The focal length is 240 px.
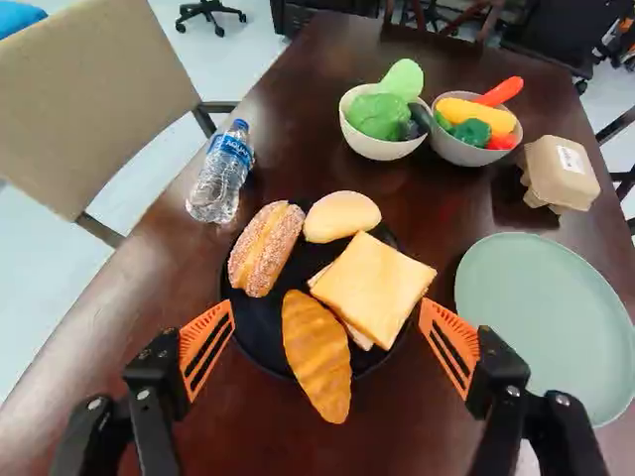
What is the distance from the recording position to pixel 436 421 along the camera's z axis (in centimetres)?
25.7

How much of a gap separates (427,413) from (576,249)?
370 millimetres

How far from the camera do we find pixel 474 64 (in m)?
0.639

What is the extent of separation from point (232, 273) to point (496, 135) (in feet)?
1.536

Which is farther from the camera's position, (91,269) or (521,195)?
(91,269)

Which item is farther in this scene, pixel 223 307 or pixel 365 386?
pixel 365 386

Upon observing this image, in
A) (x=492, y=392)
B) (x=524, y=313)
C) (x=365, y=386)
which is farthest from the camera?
(x=524, y=313)

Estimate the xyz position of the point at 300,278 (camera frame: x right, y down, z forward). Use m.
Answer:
(-0.035, 0.041, 0.320)

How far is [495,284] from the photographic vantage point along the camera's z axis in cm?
33.1

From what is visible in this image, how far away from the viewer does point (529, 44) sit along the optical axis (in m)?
2.010

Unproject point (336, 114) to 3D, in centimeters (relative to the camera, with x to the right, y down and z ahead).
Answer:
(2.2, -28.1, 49.7)

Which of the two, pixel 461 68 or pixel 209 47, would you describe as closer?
pixel 461 68

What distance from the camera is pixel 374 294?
10.80 inches

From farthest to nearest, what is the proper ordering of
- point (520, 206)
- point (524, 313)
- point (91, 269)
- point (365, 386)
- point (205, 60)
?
point (205, 60) → point (91, 269) → point (520, 206) → point (524, 313) → point (365, 386)

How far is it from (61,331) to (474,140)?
637 mm

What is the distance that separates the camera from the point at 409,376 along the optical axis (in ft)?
0.909

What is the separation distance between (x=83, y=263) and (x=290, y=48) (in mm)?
1199

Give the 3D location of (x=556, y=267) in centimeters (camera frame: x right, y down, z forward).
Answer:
(34.4, 2.9, 34.8)

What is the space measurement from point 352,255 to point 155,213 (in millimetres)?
303

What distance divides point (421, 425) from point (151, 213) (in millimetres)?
453

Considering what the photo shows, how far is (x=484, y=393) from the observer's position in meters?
0.108

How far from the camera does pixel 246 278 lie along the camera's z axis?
27.5cm

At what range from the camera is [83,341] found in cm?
26.6
